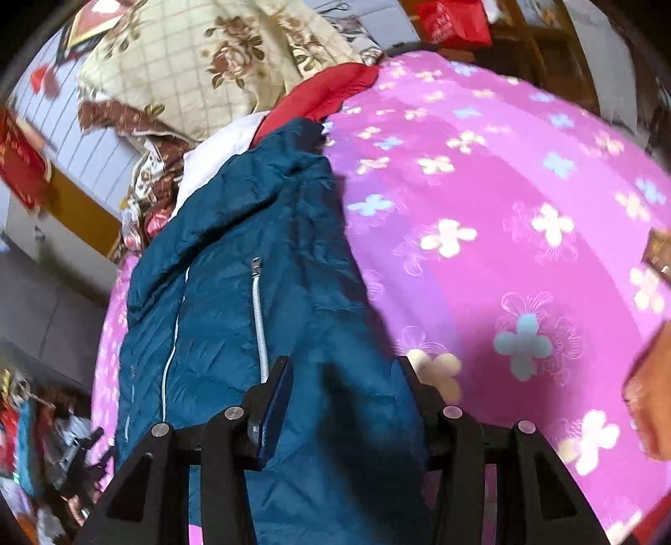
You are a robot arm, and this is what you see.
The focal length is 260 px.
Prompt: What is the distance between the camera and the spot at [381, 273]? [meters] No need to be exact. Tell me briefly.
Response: 0.21 m or so.

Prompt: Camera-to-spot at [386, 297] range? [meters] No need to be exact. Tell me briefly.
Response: It's about 0.20 m away.

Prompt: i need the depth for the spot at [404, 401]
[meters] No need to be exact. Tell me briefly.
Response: Its depth is about 0.09 m.

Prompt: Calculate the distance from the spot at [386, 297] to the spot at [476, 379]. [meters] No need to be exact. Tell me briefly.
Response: It comes to 0.09 m.

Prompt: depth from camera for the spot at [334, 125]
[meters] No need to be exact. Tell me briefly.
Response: 0.43 m.

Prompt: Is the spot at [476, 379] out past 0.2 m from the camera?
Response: nope

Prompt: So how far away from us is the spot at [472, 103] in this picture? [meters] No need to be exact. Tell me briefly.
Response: 0.26 m or so.

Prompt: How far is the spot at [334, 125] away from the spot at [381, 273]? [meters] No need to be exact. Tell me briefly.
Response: Just about 0.39 m.

